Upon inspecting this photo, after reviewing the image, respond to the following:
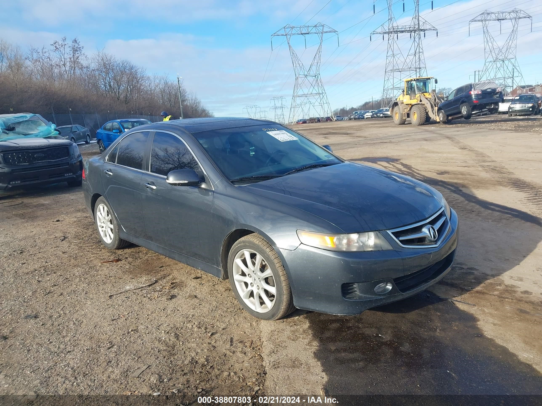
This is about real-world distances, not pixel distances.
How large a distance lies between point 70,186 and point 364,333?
9.89 meters

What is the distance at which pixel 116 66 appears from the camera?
7125 cm

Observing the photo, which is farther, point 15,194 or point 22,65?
point 22,65

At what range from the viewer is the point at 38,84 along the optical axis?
4272 centimetres

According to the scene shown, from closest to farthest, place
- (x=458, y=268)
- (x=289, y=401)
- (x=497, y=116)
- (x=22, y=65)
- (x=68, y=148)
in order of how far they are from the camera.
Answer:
(x=289, y=401), (x=458, y=268), (x=68, y=148), (x=497, y=116), (x=22, y=65)

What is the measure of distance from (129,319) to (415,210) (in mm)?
2542

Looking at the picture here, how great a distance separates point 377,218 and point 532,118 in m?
30.6

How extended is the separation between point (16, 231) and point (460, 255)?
6393 mm

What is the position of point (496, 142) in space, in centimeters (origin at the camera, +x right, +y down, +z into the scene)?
(771, -206, 1440)

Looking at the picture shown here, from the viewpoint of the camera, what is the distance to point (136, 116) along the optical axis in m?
66.2

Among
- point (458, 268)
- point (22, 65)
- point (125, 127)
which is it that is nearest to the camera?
point (458, 268)

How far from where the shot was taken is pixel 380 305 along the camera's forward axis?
3.16 meters

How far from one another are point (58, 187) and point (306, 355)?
987 cm

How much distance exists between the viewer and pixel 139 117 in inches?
2653

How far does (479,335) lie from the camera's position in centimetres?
303

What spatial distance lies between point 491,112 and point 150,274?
25260 millimetres

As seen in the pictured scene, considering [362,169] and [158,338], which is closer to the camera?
[158,338]

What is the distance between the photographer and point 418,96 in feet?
87.9

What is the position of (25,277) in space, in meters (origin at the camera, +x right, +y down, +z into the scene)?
(-2.71, 0.83, 4.66)

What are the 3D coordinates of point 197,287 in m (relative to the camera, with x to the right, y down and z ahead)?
(-0.74, 0.84, 4.21)

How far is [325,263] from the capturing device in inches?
117

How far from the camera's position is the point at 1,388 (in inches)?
108
